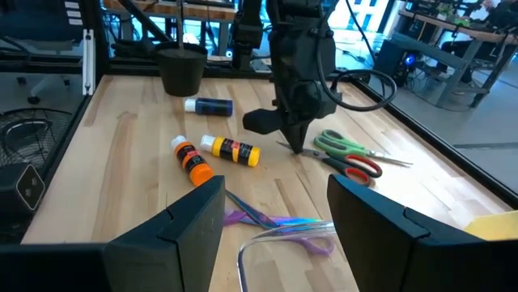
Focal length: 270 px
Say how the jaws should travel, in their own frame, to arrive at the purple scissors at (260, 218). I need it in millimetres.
left 9 mm, down 163 mm, forward 204 mm

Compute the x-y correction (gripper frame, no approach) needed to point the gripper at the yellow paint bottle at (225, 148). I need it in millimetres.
left 66 mm, down 105 mm

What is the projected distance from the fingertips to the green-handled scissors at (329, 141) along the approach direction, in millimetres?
around 406 mm

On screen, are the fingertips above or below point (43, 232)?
above

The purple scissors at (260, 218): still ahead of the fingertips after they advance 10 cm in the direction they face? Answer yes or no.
yes

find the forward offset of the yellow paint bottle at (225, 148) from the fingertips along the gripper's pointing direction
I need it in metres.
around 0.312 m

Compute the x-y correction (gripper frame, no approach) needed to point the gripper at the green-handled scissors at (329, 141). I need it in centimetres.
right 13.1 cm, down 12.6 cm

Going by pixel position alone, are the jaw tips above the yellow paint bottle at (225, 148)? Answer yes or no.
no

